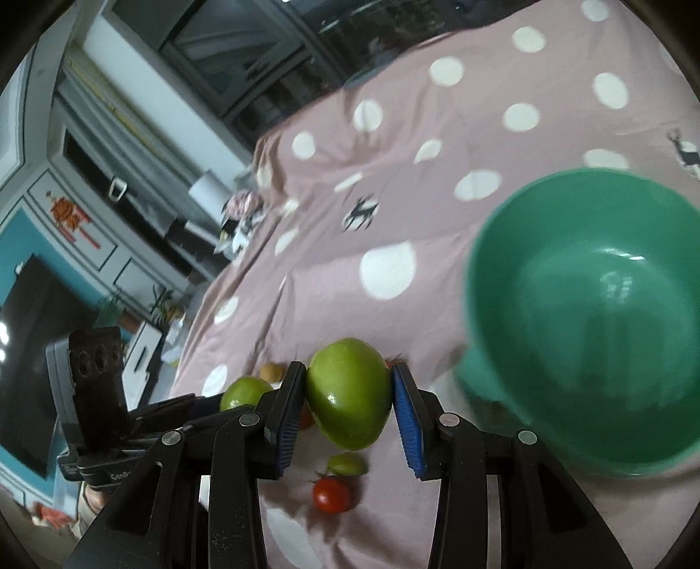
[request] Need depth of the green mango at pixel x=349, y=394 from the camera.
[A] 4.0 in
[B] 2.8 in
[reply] A
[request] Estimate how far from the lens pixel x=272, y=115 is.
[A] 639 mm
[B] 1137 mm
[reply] B
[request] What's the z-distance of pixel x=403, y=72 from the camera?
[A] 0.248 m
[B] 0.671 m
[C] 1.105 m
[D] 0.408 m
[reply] D
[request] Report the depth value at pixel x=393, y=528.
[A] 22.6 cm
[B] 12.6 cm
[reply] B
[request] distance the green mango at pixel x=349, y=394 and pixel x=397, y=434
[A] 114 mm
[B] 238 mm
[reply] A
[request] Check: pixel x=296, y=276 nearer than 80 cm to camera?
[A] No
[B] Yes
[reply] B
